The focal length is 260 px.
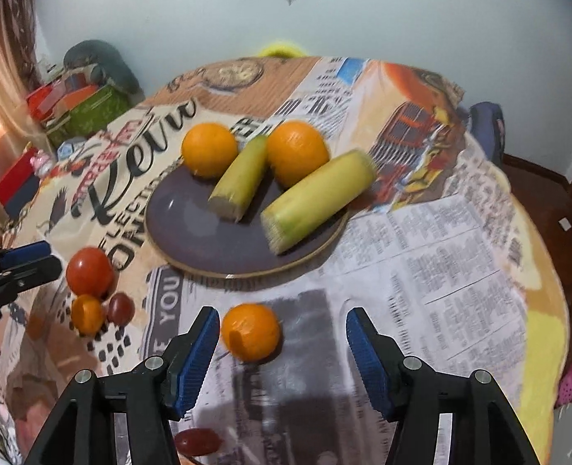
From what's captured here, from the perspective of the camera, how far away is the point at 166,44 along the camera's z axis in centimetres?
100.8

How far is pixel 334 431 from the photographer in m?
0.119

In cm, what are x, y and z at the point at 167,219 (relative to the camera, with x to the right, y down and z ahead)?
(-11.2, -1.4, 22.5)

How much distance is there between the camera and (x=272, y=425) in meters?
0.124

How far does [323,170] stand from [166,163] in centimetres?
22.8

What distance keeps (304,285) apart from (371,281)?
5.1 cm

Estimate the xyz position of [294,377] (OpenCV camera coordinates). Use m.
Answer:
(0.006, 0.092, 0.145)

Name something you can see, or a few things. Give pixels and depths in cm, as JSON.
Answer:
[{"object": "small dark red fruit", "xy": [197, 441], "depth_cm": 10.6}, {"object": "dark round plate", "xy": [189, 228], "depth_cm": 22.4}, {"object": "small orange", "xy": [250, 331], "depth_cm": 14.1}, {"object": "printed newspaper-style cloth", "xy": [433, 266], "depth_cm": 18.2}, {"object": "tomato", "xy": [90, 271], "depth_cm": 17.1}]

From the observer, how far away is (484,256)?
7.06 inches

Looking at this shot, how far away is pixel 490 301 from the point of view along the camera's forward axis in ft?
0.506

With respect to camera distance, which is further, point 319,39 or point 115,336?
point 319,39

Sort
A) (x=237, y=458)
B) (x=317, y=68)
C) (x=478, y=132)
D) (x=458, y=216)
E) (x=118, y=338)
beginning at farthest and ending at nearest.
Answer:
(x=478, y=132)
(x=317, y=68)
(x=458, y=216)
(x=118, y=338)
(x=237, y=458)

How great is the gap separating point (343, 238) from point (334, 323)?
0.072 m

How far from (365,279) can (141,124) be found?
0.465 m

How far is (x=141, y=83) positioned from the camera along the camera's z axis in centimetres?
119.2

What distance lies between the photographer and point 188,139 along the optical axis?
0.245 metres

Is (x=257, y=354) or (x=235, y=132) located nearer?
(x=257, y=354)

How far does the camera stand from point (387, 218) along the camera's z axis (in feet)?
0.710
